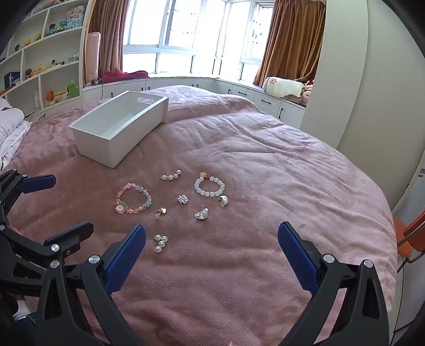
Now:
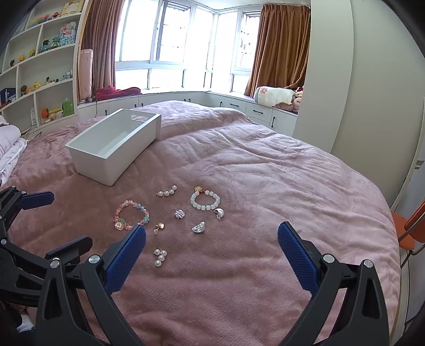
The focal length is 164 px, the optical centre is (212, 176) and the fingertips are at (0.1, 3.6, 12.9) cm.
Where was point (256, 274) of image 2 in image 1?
[258, 266]
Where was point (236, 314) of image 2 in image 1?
[234, 306]
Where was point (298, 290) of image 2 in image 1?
[298, 286]
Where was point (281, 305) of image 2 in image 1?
[280, 300]
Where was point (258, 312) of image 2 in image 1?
[257, 305]
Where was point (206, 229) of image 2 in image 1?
[209, 216]
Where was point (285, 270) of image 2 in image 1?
[286, 264]
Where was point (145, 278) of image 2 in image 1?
[144, 265]
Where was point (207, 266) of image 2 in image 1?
[209, 255]
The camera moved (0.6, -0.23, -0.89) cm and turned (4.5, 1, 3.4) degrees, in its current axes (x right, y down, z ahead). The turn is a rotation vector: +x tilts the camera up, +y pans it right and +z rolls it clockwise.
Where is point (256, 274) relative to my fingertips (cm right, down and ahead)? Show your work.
In image 1: (258, 266)
Lens distortion: too large to triangulate
Depth by eye ≈ 22.6 cm
Right of the camera ≈ 7.2 cm
Down from the camera ≈ 15.9 cm
From the fingertips = (right, down, depth) − fingertips = (7.2, 15.9, 22.6) − (0.1, 3.6, 12.9) = (7.1, 12.3, 9.7) cm
Between the fingers? no
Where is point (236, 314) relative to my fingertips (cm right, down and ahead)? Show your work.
In image 1: (234, 306)
Lens distortion: too large to triangulate
Depth by eye ≈ 17.0 cm
Right of the camera ≈ 3.3 cm
Down from the camera ≈ 19.6 cm
From the fingertips = (right, down, depth) − fingertips = (3.3, 19.6, 17.0) − (0.1, 3.6, 12.9) = (3.2, 16.0, 4.1) cm
Between the fingers? no
